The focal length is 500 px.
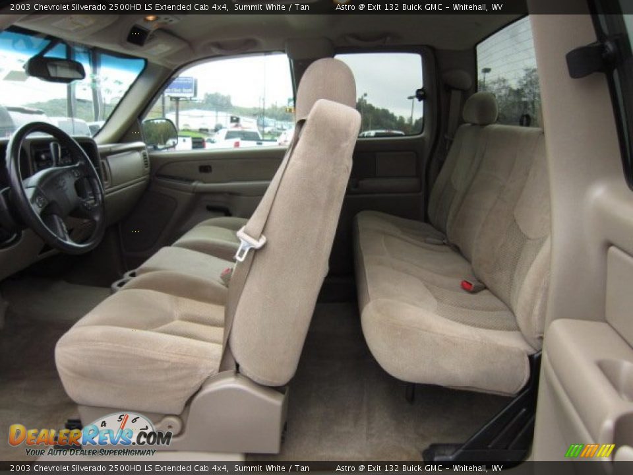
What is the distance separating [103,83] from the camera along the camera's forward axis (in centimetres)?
293

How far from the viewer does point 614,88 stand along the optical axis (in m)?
1.06

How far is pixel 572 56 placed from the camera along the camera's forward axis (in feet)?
3.48

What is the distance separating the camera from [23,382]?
2.05 m

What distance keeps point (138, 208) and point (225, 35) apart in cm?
123

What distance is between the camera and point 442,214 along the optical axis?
113 inches

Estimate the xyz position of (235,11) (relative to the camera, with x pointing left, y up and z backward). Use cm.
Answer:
(42, 117, -258)

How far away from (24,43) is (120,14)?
445mm

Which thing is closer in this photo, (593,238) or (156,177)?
(593,238)

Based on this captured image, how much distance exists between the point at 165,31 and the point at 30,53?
72 centimetres

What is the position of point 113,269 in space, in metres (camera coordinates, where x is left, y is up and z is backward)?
(1.28, -0.20, -3.13)

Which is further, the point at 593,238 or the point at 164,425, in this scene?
the point at 164,425

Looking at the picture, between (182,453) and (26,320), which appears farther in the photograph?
(26,320)

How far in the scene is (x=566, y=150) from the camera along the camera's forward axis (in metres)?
1.09

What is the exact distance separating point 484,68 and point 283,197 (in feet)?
7.75

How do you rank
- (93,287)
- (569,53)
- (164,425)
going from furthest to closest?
(93,287)
(164,425)
(569,53)

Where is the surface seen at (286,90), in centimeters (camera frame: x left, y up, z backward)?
(19, 94, -318)

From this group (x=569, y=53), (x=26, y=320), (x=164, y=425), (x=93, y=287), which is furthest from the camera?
(x=93, y=287)

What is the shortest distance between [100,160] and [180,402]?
1671 mm

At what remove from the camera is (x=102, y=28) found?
2.43m

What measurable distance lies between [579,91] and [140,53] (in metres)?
2.51

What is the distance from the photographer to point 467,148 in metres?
2.72

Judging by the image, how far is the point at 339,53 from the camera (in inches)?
125
